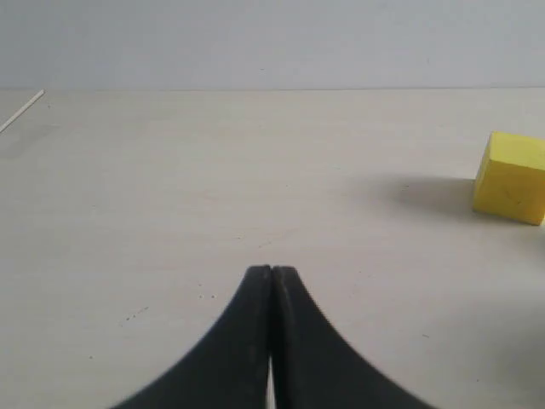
the yellow cube at (511, 178) camera range:
38.5 cm.
the surface at (332, 77) camera range:
65.6 cm.
the surface at (322, 182) camera range:
46.0 cm.
the surface at (146, 48) camera range:
63.0 cm.
the surface at (149, 86) camera range:
66.8 cm.
the surface at (289, 257) camera range:
36.9 cm.
distance from the surface at (149, 86) to the yellow cube at (511, 178):
52.2 cm.
